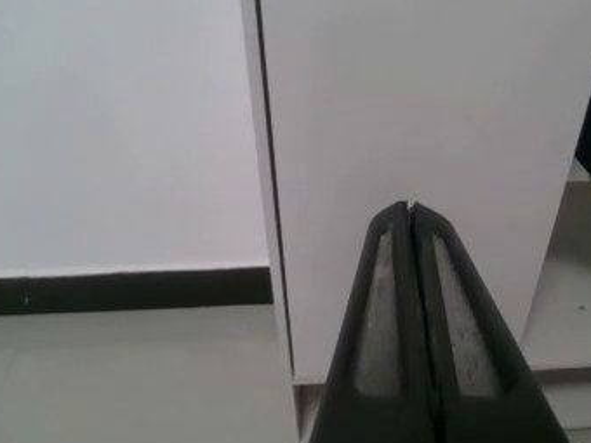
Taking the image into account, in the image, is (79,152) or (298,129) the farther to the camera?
(79,152)

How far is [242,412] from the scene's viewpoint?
805 millimetres

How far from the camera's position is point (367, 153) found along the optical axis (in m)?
0.462

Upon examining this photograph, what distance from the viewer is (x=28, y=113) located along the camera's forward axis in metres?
0.776

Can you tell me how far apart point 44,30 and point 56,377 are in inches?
19.04

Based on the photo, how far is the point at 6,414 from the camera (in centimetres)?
83.9

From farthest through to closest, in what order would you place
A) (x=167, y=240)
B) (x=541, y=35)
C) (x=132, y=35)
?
(x=167, y=240) → (x=132, y=35) → (x=541, y=35)

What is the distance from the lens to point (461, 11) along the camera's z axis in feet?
1.307

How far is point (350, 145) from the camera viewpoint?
45.7 cm

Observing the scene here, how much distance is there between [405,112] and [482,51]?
0.072 meters

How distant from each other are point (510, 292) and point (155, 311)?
59.3 centimetres

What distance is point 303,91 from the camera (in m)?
0.428

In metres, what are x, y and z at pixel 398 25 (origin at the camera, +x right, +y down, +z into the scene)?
(0.074, -0.138, 0.403)

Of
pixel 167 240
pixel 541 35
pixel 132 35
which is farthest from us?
pixel 167 240

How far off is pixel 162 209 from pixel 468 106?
1.740ft

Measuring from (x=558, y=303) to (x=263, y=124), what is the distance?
50.6cm

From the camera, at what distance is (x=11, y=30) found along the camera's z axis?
71.6cm

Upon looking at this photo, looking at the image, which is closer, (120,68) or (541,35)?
(541,35)

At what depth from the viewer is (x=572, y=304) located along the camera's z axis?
0.718 meters

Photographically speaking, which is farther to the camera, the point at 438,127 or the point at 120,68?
the point at 120,68

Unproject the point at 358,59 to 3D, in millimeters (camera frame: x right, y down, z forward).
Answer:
(47, -117, 416)

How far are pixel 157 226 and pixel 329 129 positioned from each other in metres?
0.489

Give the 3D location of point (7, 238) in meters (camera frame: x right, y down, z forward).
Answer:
(-0.416, 0.027, 0.889)
